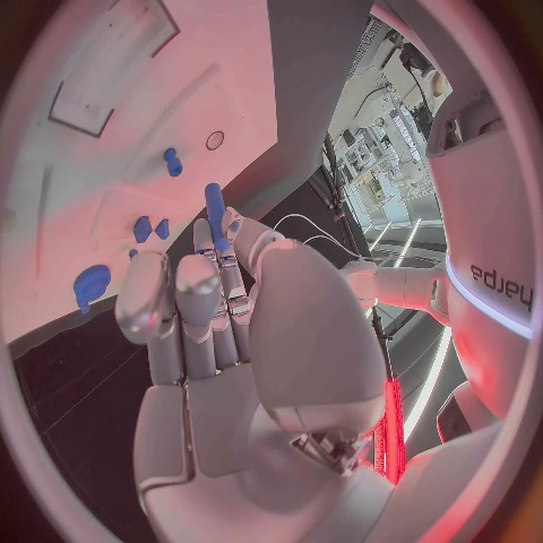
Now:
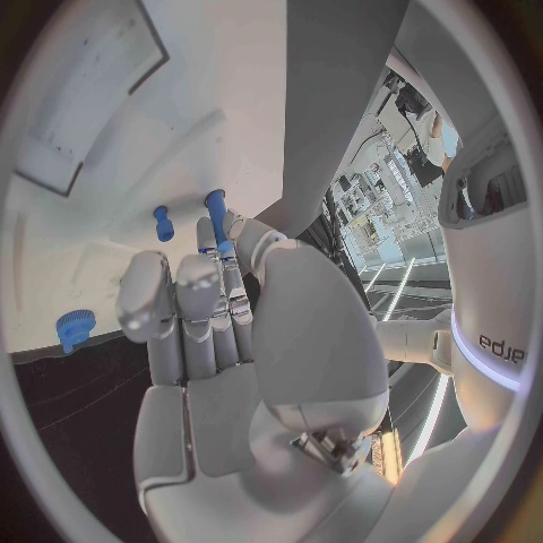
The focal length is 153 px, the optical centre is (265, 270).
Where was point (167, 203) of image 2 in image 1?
[176, 145]
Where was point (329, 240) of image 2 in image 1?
[330, 191]
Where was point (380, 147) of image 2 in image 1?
[386, 102]
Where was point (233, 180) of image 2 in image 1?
[231, 123]
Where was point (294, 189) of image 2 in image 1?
[290, 134]
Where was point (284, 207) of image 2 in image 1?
[281, 154]
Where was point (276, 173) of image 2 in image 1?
[270, 117]
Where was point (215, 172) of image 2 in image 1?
[215, 116]
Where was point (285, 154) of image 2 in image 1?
[277, 98]
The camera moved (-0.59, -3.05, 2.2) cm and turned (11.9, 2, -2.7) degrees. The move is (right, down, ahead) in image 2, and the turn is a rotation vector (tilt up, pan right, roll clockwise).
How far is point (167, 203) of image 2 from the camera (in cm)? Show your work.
Same point in image 1: (176, 145)
Lens distortion: too large to triangulate
Depth ~ 10.3 cm
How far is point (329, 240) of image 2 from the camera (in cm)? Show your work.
Same point in image 1: (330, 191)
Lens distortion: too large to triangulate
Depth ~ 68.8 cm
